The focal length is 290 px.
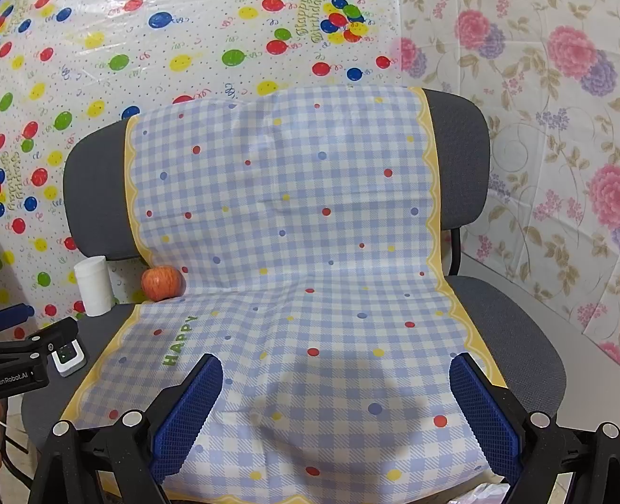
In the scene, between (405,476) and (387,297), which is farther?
(387,297)

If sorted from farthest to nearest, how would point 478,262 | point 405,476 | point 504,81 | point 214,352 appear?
point 478,262, point 504,81, point 214,352, point 405,476

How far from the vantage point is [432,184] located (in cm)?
48.7

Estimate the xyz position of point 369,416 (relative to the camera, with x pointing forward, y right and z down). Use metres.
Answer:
(0.267, 0.061, 0.171)

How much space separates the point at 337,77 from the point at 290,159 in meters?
0.364

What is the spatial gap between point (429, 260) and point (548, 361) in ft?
0.964

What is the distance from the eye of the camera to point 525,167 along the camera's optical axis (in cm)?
46.0

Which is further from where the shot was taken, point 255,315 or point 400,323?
point 255,315

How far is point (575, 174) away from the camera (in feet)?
1.154

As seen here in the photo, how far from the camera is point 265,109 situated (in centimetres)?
47.3

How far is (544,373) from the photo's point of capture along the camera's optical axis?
26.7cm

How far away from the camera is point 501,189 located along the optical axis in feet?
1.744

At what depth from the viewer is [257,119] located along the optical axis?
1.547ft

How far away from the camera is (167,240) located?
1.663ft

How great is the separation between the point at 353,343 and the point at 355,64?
2.287 feet

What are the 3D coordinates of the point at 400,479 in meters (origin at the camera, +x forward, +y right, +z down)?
(0.215, 0.086, 0.225)

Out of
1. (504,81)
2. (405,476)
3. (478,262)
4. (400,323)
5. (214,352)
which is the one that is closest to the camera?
(405,476)

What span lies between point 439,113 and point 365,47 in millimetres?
368

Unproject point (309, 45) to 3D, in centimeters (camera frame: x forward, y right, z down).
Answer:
(60.1, -1.4, -52.2)

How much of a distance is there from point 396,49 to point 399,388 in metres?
0.851

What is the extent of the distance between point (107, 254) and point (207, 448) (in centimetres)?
45.1

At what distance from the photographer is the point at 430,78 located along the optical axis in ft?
2.068

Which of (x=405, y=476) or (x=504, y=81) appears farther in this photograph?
(x=504, y=81)
